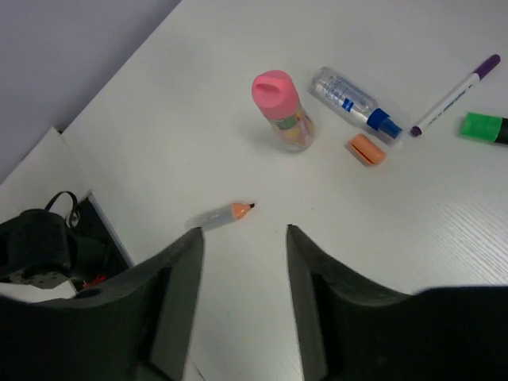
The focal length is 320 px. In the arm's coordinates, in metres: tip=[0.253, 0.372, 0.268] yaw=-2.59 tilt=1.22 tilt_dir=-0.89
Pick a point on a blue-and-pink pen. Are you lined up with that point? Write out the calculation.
Blue-and-pink pen: at (486, 67)
Spot straight below the gripper: (323, 270)
Error right in the image ≈ 0.200 m
Error up in the image ≈ 0.206 m
Image right, in the arm's axes = (cos(yaw), sin(yaw)) = (cos(-2.59), sin(-2.59)) = (-0.852, -0.524)
Image up, in the arm's axes = (-sin(yaw), cos(yaw)) = (0.524, -0.852)
Move = error right * image right + error up * image up = 0.200 * (-0.852, -0.524) + 0.206 * (0.524, -0.852) = (-0.062, -0.280) m
Target = tip + move = (0.253, 0.372) + (-0.062, -0.280) = (0.191, 0.092) m
Length of the move = sqrt((-0.062)^2 + (-0.280)^2) = 0.287 m
Lined up (within 0.02 m)? 0.287 >= 0.02, so no
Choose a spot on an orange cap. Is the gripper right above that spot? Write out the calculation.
Orange cap: at (369, 152)
Spot straight below the gripper: (323, 270)
Error right in the image ≈ 0.066 m
Error up in the image ≈ 0.125 m
Image right, in the arm's axes = (cos(yaw), sin(yaw)) = (cos(-2.59), sin(-2.59)) = (-0.852, -0.524)
Image up, in the arm's axes = (-sin(yaw), cos(yaw)) = (0.524, -0.852)
Move = error right * image right + error up * image up = 0.066 * (-0.852, -0.524) + 0.125 * (0.524, -0.852) = (0.009, -0.141) m
Target = tip + move = (0.253, 0.372) + (0.009, -0.141) = (0.262, 0.231) m
Length of the move = sqrt(0.009^2 + (-0.141)^2) = 0.141 m
Lined up (within 0.02 m)? 0.141 >= 0.02, so no
